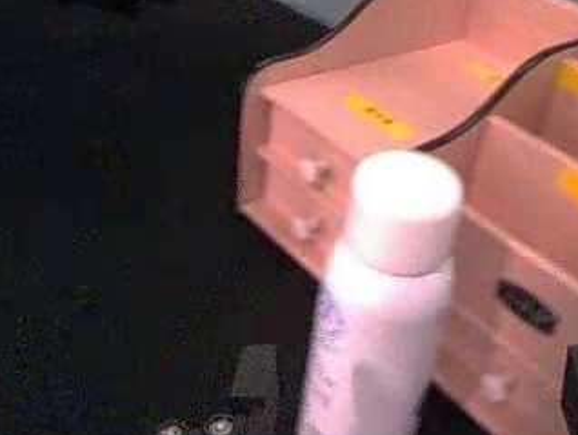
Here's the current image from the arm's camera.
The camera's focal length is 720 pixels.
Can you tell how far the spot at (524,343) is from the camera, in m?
Roughly 0.300 metres.
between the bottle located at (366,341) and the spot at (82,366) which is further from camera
The spot at (82,366).
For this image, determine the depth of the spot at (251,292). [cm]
Roughly 38.9 centimetres.
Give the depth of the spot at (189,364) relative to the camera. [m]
About 0.347 metres from the camera.
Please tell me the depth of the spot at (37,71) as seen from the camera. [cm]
56.3 centimetres, roughly.
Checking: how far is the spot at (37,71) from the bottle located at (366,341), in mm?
I'd say 420 millimetres.
